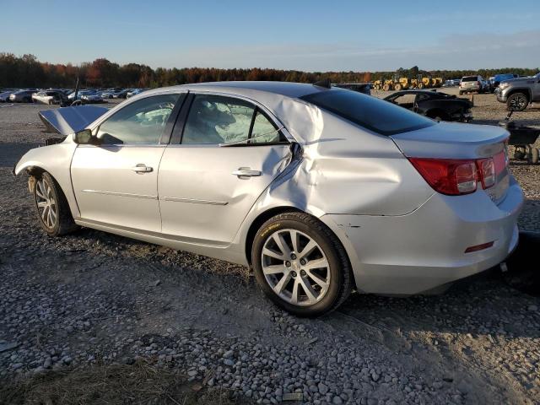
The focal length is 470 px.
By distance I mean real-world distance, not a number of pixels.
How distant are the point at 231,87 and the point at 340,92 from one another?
0.89m

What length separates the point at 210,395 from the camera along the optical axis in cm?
247

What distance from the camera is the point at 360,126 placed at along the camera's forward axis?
121 inches

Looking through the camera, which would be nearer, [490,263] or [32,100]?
[490,263]

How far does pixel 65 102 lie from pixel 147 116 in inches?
1370

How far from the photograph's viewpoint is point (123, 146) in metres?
4.10

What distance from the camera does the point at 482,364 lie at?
2.72m

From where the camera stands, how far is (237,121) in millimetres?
3539

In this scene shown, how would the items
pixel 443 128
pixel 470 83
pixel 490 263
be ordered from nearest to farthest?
pixel 490 263 < pixel 443 128 < pixel 470 83

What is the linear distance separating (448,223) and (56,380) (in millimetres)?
2388

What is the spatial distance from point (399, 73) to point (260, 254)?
79243 millimetres

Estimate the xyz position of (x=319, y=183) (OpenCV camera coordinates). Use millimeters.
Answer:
(318, -122, 3023)

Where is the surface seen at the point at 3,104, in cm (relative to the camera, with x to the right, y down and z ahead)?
(-2806, -1036, 4944)

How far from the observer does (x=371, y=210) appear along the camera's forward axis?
9.36ft

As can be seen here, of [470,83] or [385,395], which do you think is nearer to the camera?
[385,395]

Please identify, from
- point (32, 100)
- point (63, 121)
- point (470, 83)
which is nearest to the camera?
point (63, 121)

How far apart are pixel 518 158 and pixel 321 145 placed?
7.08 meters

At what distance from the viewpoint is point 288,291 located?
3328mm

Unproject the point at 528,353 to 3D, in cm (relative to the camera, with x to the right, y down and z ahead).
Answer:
(154, 90, 279)

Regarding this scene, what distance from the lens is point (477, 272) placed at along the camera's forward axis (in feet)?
9.31

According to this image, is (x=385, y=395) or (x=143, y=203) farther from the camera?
(x=143, y=203)

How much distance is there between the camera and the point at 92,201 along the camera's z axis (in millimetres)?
4375

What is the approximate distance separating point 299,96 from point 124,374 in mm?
2164
